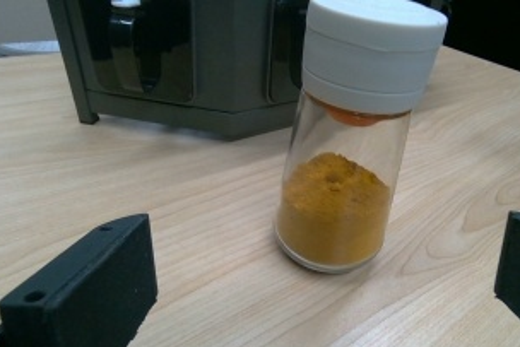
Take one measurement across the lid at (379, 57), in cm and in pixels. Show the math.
True span ≈ 5.3 cm
Opposite edges: (303, 57), (435, 57)
Apparent span = 435 - 303 = 132 px
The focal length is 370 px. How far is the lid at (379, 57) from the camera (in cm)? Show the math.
Depth = focal length × true span / apparent span = 370 × 5.3 / 132 = 14.9 cm
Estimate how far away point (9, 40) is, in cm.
134.4
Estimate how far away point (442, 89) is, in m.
0.50
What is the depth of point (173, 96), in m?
0.29
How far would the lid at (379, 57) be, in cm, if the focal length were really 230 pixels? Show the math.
Depth = focal length × true span / apparent span = 230 × 5.3 / 132 = 9.2 cm
